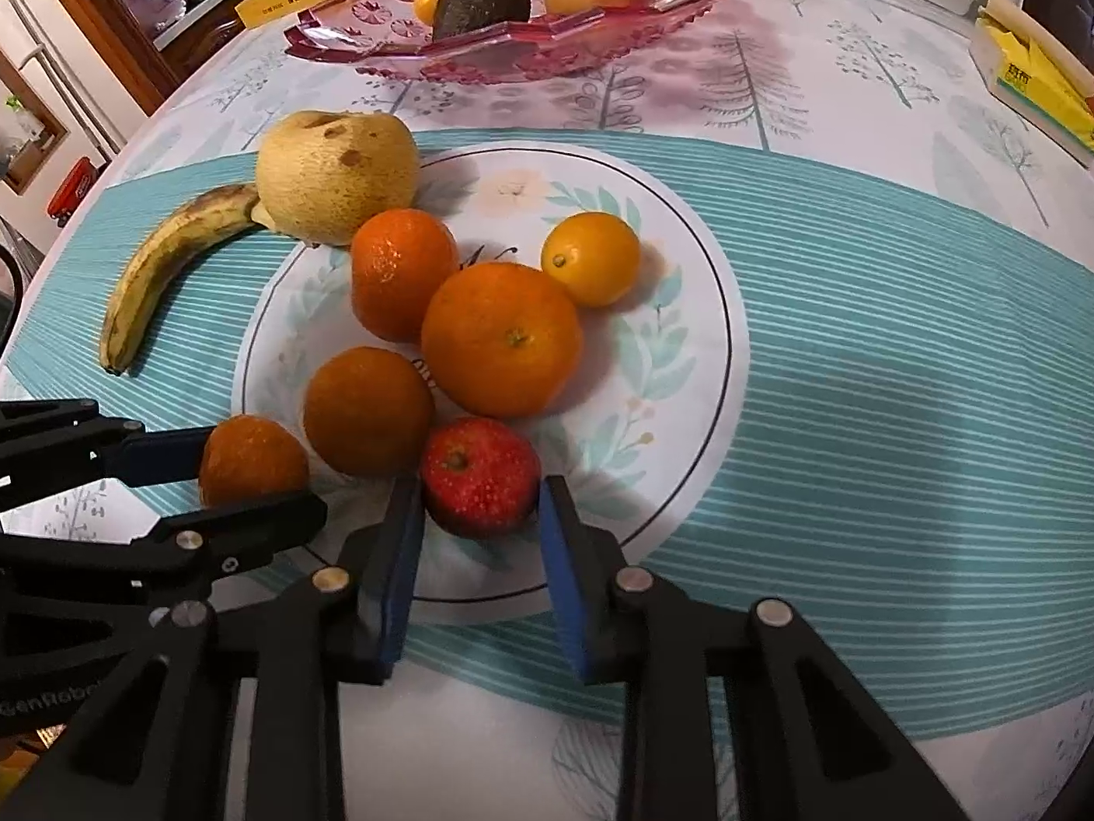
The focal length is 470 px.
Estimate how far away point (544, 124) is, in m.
0.21
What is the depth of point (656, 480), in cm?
12.9
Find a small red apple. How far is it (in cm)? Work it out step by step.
Pixel: (479, 476)
Endpoints: (468, 538), (490, 419)
Apparent size = √((490 − 468)² + (538 − 419)²) = 121 px
Real size ≈ 3.1 cm
Depth = focal length × real size ÷ apparent size = 470 × 3.1 ÷ 121 = 12.0 cm
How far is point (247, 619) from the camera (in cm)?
6.9
